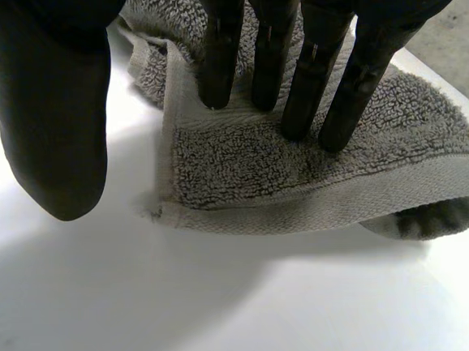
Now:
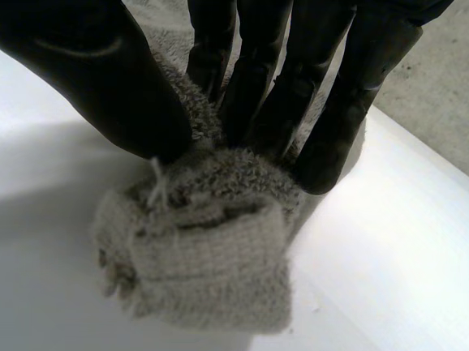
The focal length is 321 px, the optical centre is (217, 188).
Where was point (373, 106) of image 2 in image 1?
[414, 57]
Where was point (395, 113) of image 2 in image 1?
[436, 63]
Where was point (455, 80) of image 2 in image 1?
out of view
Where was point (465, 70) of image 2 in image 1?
out of view
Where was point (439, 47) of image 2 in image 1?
out of view
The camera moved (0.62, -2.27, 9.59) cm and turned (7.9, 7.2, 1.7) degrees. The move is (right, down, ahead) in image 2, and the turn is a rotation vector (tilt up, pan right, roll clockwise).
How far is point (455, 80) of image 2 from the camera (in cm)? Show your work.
Same point in image 1: out of view, so can't triangulate
Depth by eye: about 49.6 cm
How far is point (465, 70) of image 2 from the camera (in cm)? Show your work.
Same point in image 1: out of view, so can't triangulate
Depth by eye: about 48.7 cm
